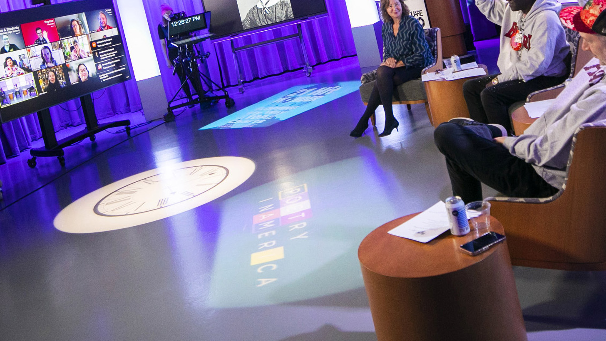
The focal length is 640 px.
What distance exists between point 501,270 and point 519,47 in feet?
8.88

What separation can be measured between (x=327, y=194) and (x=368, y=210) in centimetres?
52

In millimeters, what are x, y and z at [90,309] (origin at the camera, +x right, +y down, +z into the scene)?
(-1116, 730, 3317)

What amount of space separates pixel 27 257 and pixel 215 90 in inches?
253

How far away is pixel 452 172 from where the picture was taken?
9.31 feet

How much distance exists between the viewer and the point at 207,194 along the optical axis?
5032 millimetres

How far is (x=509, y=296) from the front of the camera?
1900 mm

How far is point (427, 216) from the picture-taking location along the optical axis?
88.3 inches

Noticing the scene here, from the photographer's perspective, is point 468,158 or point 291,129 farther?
point 291,129

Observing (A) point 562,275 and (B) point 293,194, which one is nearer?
(A) point 562,275

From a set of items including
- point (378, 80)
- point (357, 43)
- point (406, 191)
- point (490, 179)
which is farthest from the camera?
point (357, 43)

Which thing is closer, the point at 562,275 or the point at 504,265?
the point at 504,265

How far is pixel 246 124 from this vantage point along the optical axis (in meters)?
7.60

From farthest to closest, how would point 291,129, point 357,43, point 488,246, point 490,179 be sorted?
point 357,43
point 291,129
point 490,179
point 488,246

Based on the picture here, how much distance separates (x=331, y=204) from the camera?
409 cm

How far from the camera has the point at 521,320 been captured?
6.45ft

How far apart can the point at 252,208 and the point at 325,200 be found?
1.76ft

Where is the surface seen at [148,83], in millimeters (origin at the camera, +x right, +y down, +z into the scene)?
(-2301, -1294, 9384)

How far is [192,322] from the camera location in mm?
2931

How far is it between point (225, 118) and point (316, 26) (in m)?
4.07

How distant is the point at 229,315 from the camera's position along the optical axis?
292 cm

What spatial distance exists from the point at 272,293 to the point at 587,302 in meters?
1.34

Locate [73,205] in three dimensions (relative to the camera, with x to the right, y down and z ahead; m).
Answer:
(-2.01, 0.31, 5.52)
